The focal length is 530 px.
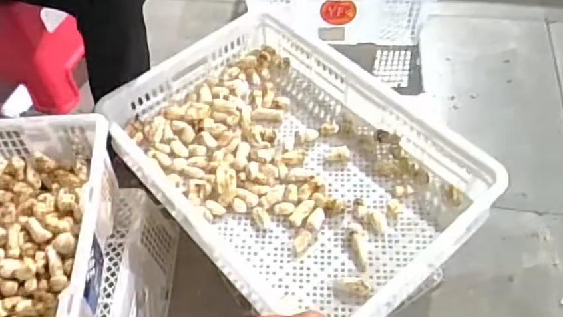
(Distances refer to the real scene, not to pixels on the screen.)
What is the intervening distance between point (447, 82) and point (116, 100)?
826 millimetres

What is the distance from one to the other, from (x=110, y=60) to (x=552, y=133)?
965 millimetres

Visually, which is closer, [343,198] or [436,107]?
[343,198]

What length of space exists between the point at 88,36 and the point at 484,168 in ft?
2.40

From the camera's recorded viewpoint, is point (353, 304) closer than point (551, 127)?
Yes

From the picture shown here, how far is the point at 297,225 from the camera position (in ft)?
2.90

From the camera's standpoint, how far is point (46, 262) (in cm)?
73.5

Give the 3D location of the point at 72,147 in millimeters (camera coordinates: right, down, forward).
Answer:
(-349, -18, 875)

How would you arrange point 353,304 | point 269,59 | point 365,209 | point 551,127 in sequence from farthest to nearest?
point 551,127 > point 269,59 > point 365,209 > point 353,304

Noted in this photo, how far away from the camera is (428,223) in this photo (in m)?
0.88

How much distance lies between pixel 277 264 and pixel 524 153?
0.65 meters

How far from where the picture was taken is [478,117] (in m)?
1.30

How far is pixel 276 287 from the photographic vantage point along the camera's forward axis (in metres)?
0.82

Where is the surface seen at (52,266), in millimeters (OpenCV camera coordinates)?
(-321, 150, 727)

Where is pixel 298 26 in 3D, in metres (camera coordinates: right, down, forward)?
(0.043, -0.340, 1.383)

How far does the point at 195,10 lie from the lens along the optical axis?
5.083ft

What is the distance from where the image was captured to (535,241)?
1066 mm

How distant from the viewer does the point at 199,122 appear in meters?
1.01

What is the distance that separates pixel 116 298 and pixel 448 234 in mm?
532

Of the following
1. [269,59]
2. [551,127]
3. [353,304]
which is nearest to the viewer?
[353,304]

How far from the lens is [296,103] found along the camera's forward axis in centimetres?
106.7

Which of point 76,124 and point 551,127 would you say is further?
point 551,127

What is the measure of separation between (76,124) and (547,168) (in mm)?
926
